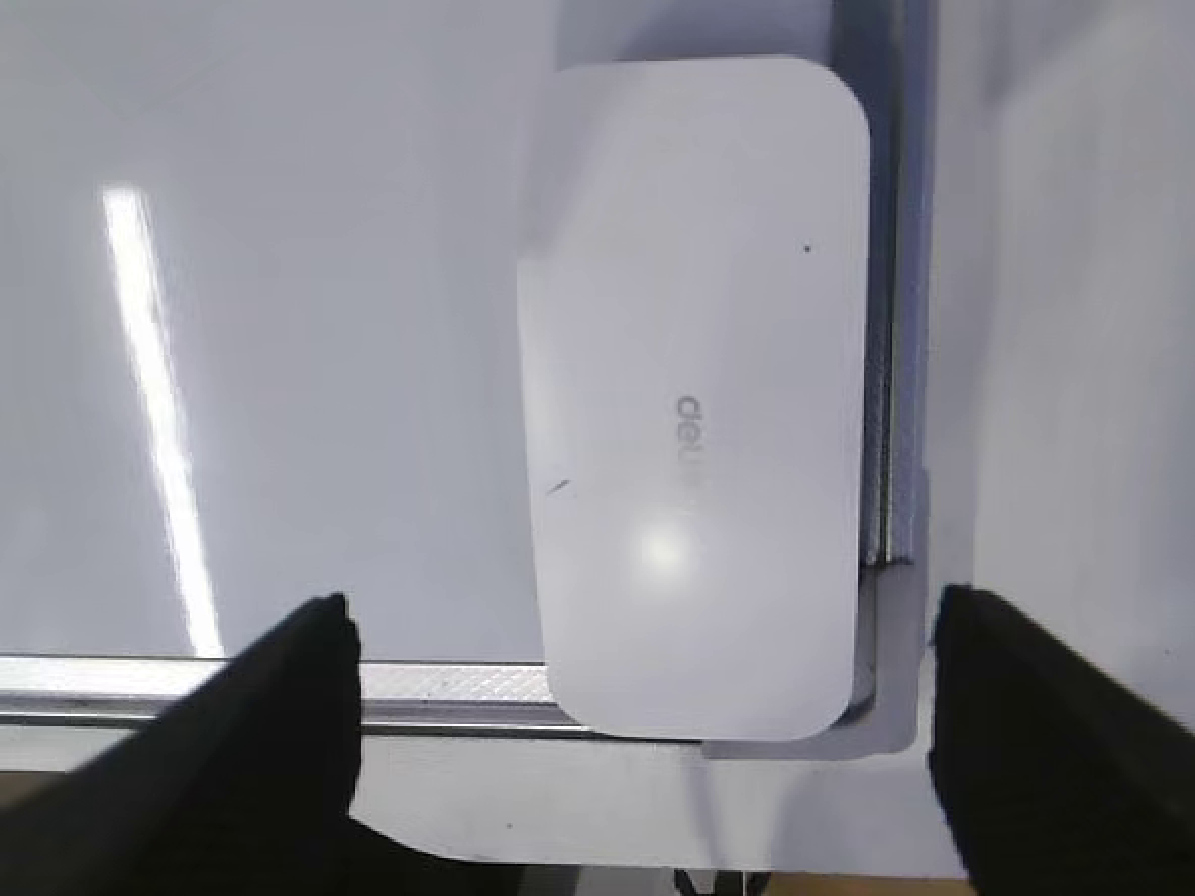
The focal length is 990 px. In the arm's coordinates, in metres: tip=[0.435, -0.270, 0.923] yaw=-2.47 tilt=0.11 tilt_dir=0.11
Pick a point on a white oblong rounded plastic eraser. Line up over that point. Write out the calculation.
White oblong rounded plastic eraser: at (697, 394)
Where the gripper would land: (667, 457)
Gap right in the image ≈ 0.005 m
Gap up in the image ≈ 0.013 m
Image right, in the arm's axes = (cos(yaw), sin(yaw)) = (cos(-2.47), sin(-2.47)) = (-0.783, -0.622)
Image up, in the arm's axes = (-sin(yaw), cos(yaw)) = (0.622, -0.783)
Move = gap right × image right + gap up × image up = 0.005 × (-0.783, -0.622) + 0.013 × (0.622, -0.783) = (0.004, -0.013) m
Target = tip + move = (0.435, -0.270) + (0.004, -0.013) = (0.439, -0.283) m
Distance to move = √(0.004² + (-0.013)²) = 0.014 m
Already lined up (within 0.02 m)? 0.014 < 0.02, so yes
